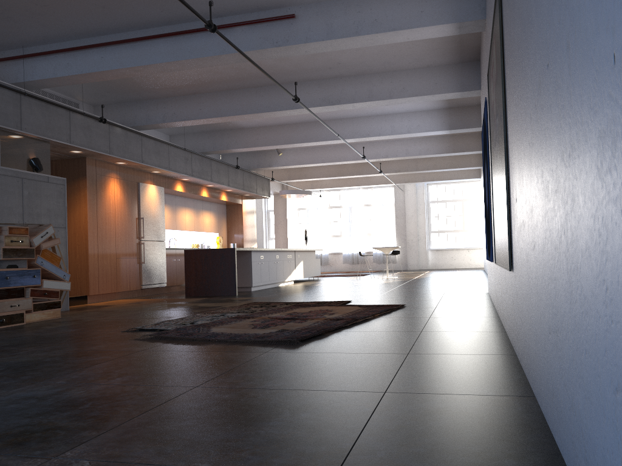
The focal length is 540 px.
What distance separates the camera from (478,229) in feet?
76.1

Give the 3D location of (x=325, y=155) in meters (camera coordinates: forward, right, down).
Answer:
(15.81, -0.24, -2.62)

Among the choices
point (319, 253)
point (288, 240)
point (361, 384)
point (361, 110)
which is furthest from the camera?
point (319, 253)

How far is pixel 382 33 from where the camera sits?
6.67 m

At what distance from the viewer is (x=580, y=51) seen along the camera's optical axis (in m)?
1.35

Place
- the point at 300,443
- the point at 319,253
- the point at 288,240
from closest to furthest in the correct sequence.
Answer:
the point at 300,443 < the point at 288,240 < the point at 319,253

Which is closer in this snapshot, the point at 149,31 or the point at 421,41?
the point at 149,31

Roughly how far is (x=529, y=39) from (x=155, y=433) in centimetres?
236

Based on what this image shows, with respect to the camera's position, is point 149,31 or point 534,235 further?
point 149,31

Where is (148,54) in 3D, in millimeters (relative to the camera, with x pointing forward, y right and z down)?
(7444, -2568, -2639)

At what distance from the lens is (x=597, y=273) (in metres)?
1.27

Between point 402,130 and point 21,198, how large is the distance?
7853 mm

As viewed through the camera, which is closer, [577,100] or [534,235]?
[577,100]

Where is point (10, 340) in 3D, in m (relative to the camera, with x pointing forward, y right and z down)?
(5.39, -3.24, 0.96)

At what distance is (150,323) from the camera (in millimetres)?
6455

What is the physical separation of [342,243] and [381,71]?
1529 centimetres

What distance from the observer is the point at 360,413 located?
8.14ft

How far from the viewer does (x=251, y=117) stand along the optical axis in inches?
410

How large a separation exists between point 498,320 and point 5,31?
7.48 meters

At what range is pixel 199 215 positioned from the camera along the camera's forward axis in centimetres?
1518

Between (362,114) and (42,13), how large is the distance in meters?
7.08

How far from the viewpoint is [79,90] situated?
9967mm

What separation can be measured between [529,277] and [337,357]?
1.64m
